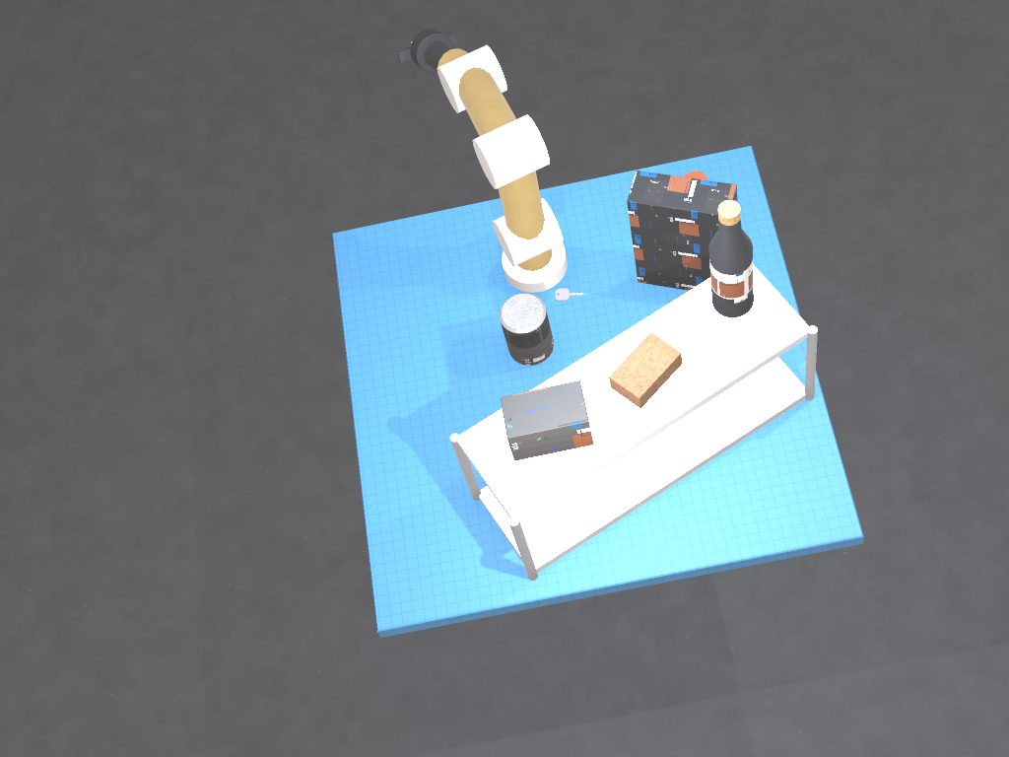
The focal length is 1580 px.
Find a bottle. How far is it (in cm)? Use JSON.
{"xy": [731, 263], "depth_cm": 217.8}
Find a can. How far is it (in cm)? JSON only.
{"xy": [526, 328], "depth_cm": 245.0}
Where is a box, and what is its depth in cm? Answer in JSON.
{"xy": [546, 421], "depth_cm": 218.0}
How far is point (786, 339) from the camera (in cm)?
226.9
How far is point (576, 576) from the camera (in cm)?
235.8
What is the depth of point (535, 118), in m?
3.637
